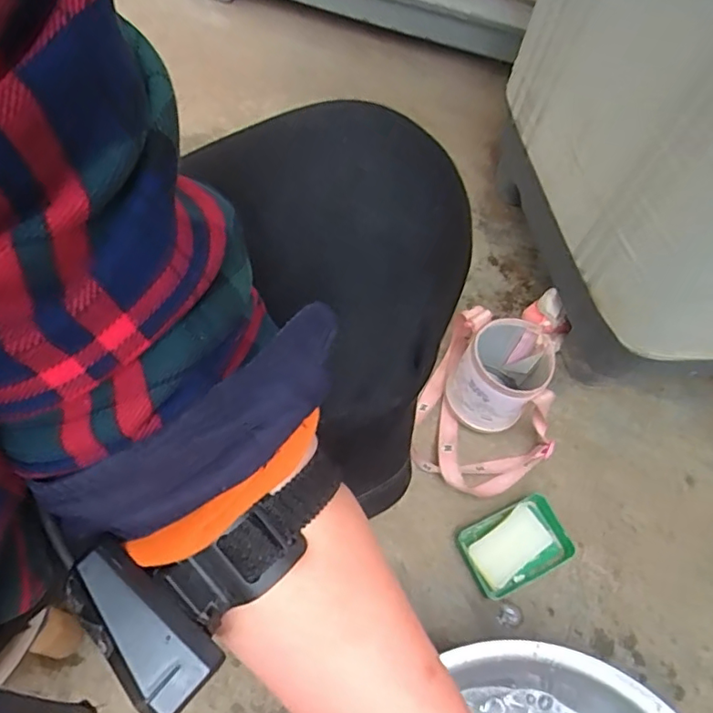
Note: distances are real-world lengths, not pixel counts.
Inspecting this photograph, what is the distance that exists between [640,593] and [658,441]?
186 mm

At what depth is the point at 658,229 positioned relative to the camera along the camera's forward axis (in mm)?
522

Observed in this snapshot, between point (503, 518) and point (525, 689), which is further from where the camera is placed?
point (503, 518)

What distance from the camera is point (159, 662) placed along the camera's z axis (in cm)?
21.4

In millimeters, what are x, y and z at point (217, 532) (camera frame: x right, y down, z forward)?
(-54, 68, 218)

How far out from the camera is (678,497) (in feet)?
2.251

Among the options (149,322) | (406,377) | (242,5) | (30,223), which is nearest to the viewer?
(30,223)

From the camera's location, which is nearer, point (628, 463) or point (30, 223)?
point (30, 223)

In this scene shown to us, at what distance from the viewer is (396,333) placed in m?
0.294

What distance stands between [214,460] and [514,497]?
0.520 meters

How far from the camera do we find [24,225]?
14.5 cm

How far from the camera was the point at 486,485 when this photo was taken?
66.1 centimetres

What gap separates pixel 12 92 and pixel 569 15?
627mm

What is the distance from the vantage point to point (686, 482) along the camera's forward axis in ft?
2.276

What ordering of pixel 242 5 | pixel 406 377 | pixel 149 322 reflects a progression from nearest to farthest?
pixel 149 322 < pixel 406 377 < pixel 242 5

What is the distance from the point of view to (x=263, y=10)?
1031 millimetres

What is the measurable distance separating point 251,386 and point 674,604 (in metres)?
0.631

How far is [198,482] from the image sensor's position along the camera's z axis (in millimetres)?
213

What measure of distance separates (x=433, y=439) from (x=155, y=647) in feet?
1.677

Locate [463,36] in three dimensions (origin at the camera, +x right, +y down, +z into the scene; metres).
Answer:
(0.175, -0.522, 0.925)

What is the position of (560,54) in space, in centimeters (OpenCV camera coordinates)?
(21.6, -32.1, 60.2)

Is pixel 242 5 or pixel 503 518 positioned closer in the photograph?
pixel 503 518

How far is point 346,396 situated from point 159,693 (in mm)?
159
